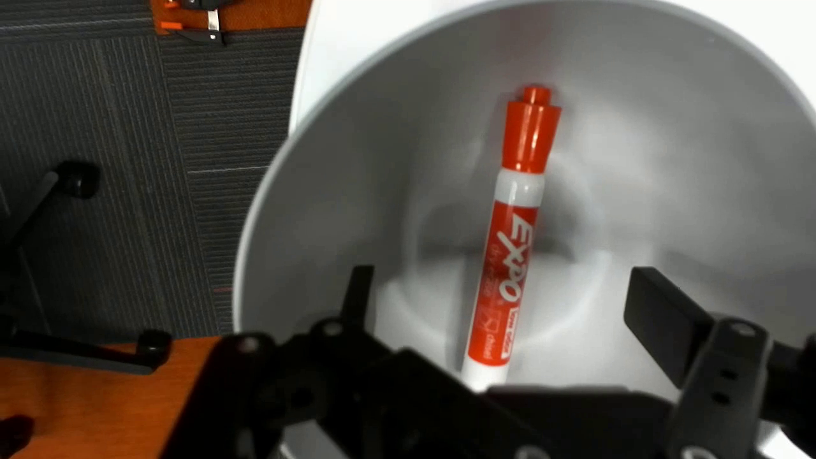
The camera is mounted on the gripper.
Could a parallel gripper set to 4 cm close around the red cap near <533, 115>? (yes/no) Yes.
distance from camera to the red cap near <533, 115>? Approx. 15.3 cm.
